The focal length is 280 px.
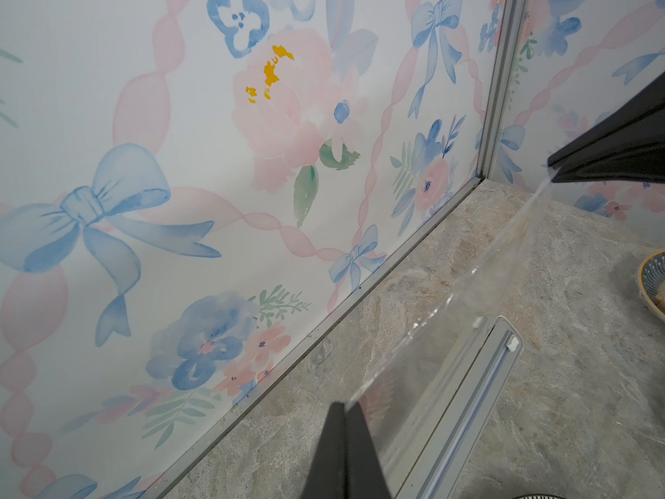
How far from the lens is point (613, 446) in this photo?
0.35 meters

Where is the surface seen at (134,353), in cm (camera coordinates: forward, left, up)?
(34.7, 23.8, -11.7)

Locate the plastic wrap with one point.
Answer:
(441, 345)

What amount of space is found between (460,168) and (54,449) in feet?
2.88

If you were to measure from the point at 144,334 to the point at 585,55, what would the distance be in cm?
88.1

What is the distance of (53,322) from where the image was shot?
0.28m

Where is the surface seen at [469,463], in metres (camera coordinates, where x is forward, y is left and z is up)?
(0.369, -0.188, -0.275)

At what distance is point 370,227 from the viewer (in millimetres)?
577

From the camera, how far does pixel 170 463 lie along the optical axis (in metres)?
0.46

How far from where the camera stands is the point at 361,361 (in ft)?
1.62

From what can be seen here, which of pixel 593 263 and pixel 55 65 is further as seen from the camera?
pixel 593 263

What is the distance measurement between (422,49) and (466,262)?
0.39 m

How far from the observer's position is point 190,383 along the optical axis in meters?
0.42

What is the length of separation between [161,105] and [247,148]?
3.67 inches

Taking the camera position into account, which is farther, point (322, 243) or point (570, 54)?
point (570, 54)

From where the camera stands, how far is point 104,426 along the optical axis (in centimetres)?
35.6

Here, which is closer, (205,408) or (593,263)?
(205,408)

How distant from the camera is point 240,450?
440 mm
